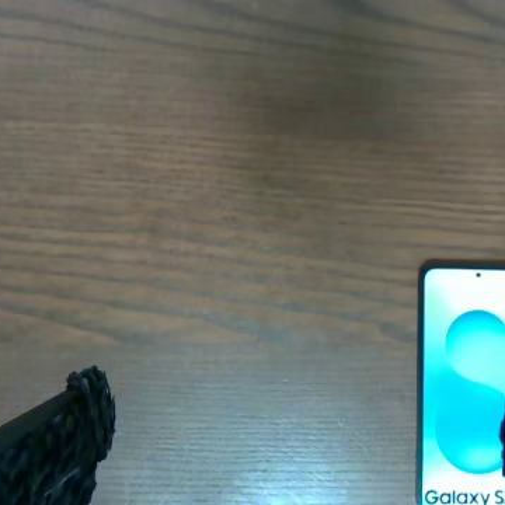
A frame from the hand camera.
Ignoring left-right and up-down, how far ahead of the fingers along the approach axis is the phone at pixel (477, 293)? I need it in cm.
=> about 17.9 cm
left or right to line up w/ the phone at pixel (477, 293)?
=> right
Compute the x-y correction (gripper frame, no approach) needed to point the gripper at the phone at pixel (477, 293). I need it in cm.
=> 10.9 cm right; 7.9 cm down
